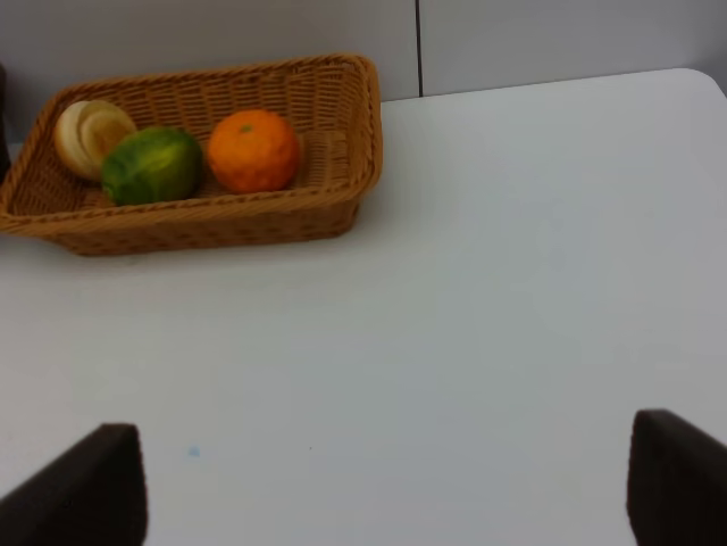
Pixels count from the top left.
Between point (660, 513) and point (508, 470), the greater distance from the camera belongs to point (508, 470).
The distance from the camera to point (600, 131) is 595 millimeters.
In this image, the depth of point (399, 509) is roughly 384 millimeters.
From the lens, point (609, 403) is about 415 millimeters away.
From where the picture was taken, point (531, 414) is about 415 millimeters away.
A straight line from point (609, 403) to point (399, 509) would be 142 millimeters long.
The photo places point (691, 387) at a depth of 416 millimeters.
